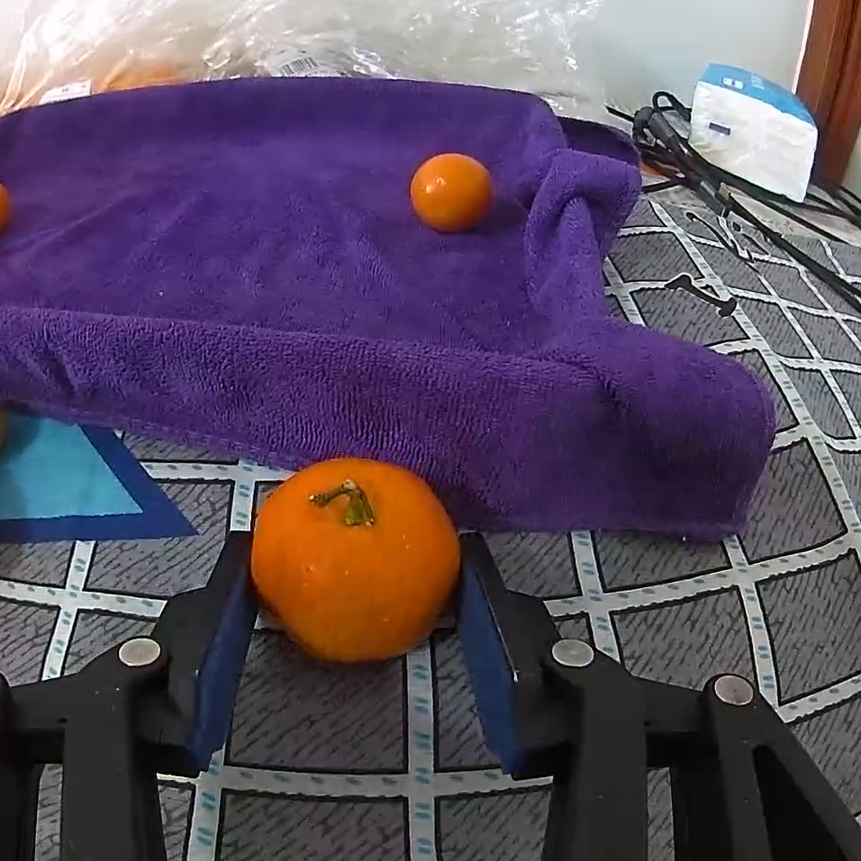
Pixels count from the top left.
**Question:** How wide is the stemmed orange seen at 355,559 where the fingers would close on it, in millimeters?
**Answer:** Around 40 millimeters

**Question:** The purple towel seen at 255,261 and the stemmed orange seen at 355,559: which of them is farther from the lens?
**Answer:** The purple towel

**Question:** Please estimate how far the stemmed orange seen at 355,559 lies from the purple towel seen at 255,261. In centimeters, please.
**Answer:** Around 13.4 centimeters

